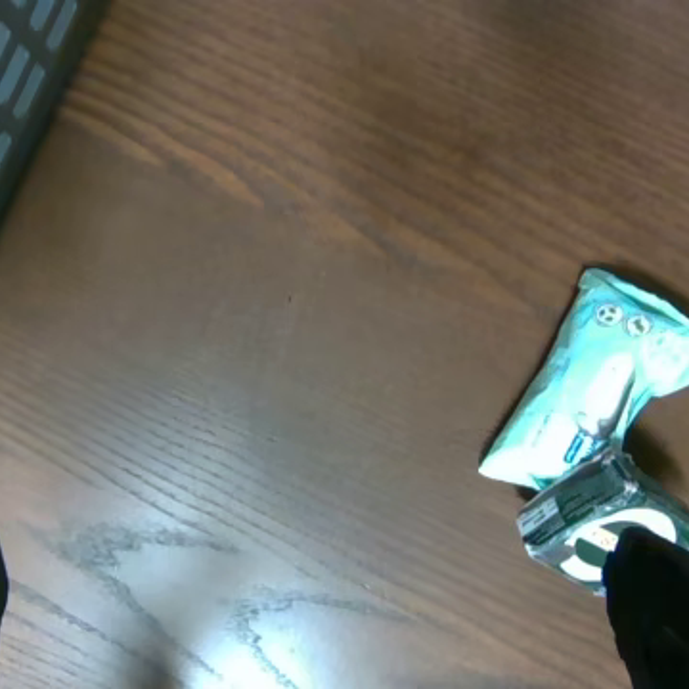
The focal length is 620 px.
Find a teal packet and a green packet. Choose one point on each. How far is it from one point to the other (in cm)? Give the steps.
Teal packet: pixel (632, 353), depth ≈ 31.0 cm
Green packet: pixel (607, 498), depth ≈ 29.1 cm
Difference in the image plane ≈ 7.2 cm
Depth difference = 31.0 − 29.1 = 1.9 cm
Straight-line distance = √(difference in the image plane² + depth difference²) = √(7.2² + 1.9²) = 7.4 cm
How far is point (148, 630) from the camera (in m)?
0.355
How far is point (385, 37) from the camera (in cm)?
34.2
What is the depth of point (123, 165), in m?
0.349
